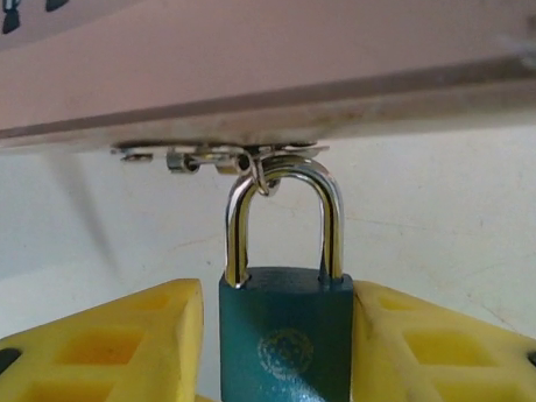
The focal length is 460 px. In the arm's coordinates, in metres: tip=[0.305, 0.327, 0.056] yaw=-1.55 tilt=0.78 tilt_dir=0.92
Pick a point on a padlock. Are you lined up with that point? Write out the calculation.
Padlock: at (287, 337)
Spot straight below the gripper: (273, 302)
Error right in the picture ~ 0.008 m
Error up in the picture ~ -0.002 m
Picture right, in the arm's axes = (cos(yaw), sin(yaw)) = (cos(-1.55), sin(-1.55)) = (0.021, -1.000)
Picture up, in the arm's axes = (-sin(yaw), cos(yaw)) = (1.000, 0.021)
Move = error right * picture right + error up * picture up = 0.008 * (0.021, -1.000) + (-0.002) * (1.000, 0.021) = (-0.002, -0.008) m
Goal = tip + move = (0.305, 0.327) + (-0.002, -0.008) = (0.303, 0.319) m
Distance to move = sqrt((-0.002)**2 + (-0.008)**2) = 0.008 m
Lined up (within 0.02 m)? 0.008 < 0.02, so yes
